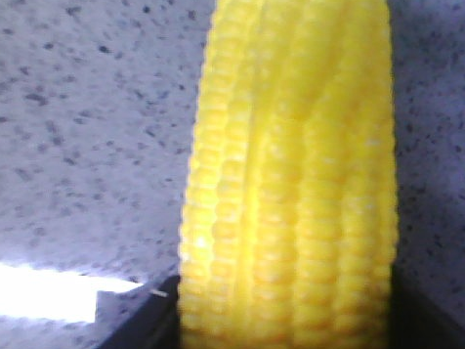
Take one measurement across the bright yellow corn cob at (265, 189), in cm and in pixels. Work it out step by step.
Actual size: about 4.5 cm
Edge pixels: (188, 189), (395, 190)
Apparent size = sqrt((395 - 188)^2 + (190 - 189)^2) = 207 px
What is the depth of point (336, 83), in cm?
9.8
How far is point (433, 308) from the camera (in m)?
0.093
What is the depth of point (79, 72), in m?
0.143
